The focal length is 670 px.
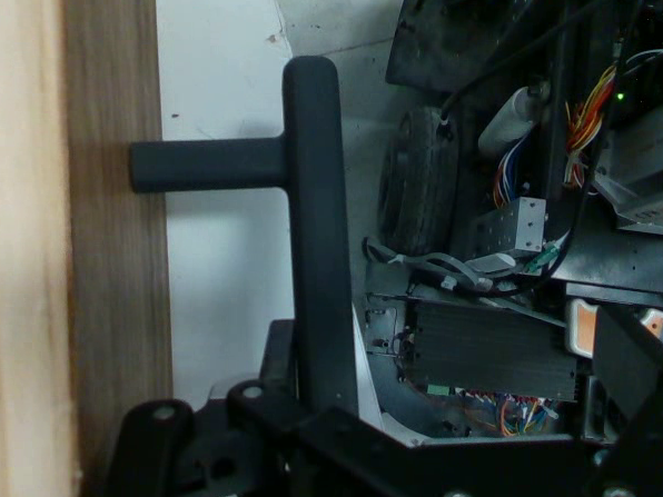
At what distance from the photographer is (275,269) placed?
239 mm

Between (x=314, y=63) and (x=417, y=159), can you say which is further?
(x=417, y=159)

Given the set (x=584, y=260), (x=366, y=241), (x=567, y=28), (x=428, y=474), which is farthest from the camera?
(x=366, y=241)

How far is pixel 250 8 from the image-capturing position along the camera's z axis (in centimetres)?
24.6

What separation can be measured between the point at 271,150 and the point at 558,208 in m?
0.429

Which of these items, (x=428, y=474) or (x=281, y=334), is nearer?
(x=428, y=474)

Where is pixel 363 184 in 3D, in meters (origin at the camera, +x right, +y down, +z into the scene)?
(0.036, -0.073, 0.756)

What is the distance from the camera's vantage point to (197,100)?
242 mm

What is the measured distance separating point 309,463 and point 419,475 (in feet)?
0.069

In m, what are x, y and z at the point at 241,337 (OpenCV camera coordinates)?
(-0.031, 0.031, 0.236)

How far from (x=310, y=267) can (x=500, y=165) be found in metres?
0.491

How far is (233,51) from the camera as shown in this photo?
245 millimetres

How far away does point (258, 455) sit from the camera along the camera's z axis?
0.129 meters

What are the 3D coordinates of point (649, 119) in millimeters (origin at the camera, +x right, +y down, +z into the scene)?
(227, -92, 484)

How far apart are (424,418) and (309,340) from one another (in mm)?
530

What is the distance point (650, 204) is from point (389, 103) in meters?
0.346

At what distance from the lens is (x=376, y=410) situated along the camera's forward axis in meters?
0.237

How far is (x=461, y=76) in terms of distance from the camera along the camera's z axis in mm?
675

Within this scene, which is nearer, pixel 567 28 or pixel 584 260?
pixel 567 28

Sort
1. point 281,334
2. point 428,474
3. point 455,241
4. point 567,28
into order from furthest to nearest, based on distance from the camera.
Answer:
point 455,241 → point 567,28 → point 281,334 → point 428,474

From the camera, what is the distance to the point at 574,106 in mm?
501

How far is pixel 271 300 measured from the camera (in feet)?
0.780

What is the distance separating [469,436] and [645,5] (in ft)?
1.332
